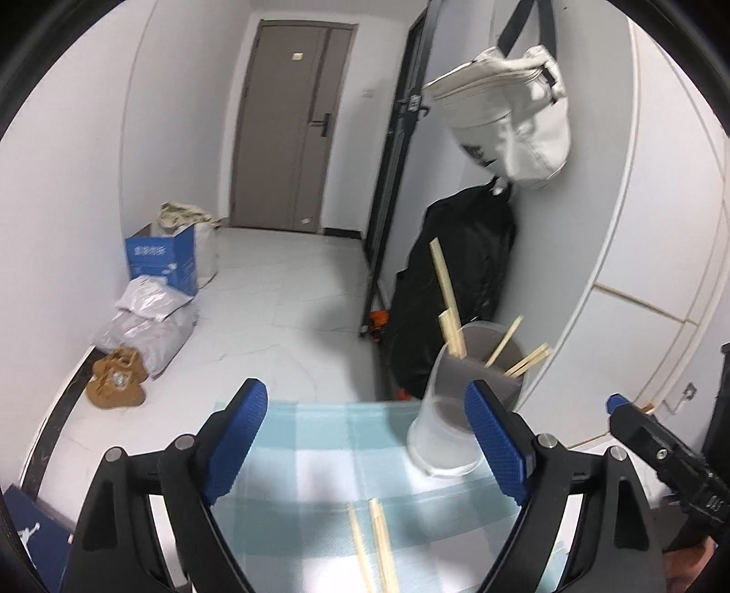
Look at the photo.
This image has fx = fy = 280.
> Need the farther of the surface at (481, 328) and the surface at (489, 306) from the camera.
the surface at (489, 306)
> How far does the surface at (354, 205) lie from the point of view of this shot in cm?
232.8 centimeters
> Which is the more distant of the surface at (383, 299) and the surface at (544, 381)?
the surface at (383, 299)
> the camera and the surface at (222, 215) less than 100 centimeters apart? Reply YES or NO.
NO
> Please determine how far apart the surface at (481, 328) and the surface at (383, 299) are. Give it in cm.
108.5 centimeters
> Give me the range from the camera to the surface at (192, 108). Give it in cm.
113.4 centimeters
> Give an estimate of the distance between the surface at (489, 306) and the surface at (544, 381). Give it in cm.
17.8 centimeters
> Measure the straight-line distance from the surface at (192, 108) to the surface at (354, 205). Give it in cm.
156.8 centimeters
